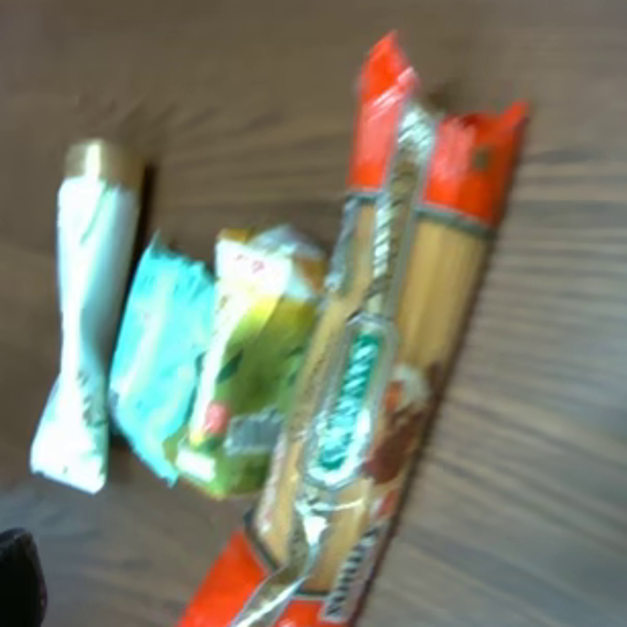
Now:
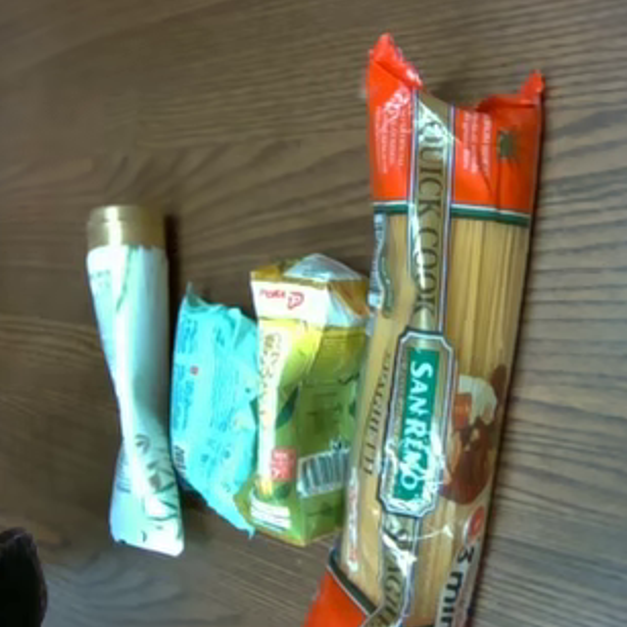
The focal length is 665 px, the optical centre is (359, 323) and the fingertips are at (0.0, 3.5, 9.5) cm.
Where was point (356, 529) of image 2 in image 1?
[274, 492]
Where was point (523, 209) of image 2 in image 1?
[485, 222]
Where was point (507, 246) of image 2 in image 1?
[464, 253]
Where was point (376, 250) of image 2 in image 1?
[341, 234]
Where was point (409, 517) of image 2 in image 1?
[325, 488]
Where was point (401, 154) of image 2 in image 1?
[380, 149]
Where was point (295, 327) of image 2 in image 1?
[251, 292]
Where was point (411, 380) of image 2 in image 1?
[350, 361]
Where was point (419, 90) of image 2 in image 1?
[410, 94]
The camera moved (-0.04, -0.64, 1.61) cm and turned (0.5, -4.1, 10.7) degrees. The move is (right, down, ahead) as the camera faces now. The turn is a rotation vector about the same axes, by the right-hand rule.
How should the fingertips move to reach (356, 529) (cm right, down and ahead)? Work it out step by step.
In image 1: (274, 492)
Lens distortion: small
Corrected for the turn = (274, 492) rotated by (-0.5, 4.1, -10.7) degrees = (355, 506)
Shift in y = 506 - 529 = -23 px
Pixels from centre = 506 - 323 = 183 px
Depth = (focal length · move down - pixels from centre · move ahead) / shift = (665 · (-0.64) - 183 · 1.61) / (-23) = (-425.6 - 294.63) / (-23) = -720.23 / (-23) = 31.3 cm
Right of the camera = (x - centre x) · depth / focal length = (356 - 359) · 31.3 / 665 = -0.1 cm
Down from the camera = (y - centre y) · depth / focal length = (529 - 323) · 31.3 / 665 = 9.7 cm
Offset = (right, down, depth) - fingertips = (-0.1, 9.7, 31.3) - (0.0, 3.5, 9.5) = (-0.1, 6.2, 21.8) cm
Between the fingers? no
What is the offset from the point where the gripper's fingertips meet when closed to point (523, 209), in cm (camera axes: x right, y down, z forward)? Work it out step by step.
In image 1: (485, 222)
Lens distortion: small
Corrected for the turn = (485, 222) rotated by (-0.5, 4.1, -10.7) degrees = (514, 200)
Shift in x = 514 - 523 = -9 px, too small to triangulate
Depth ≈ 28.3 cm
Right of the camera = (x - centre x) · depth / focal length = (523 - 359) · 28.3 / 665 = 7.0 cm
Down from the camera = (y - centre y) · depth / focal length = (209 - 323) · 28.3 / 665 = -4.9 cm
Offset = (right, down, depth) - fingertips = (7.0, -4.9, 28.3) - (0.0, 3.5, 9.5) = (7.0, -8.4, 18.8) cm
Between the fingers? no
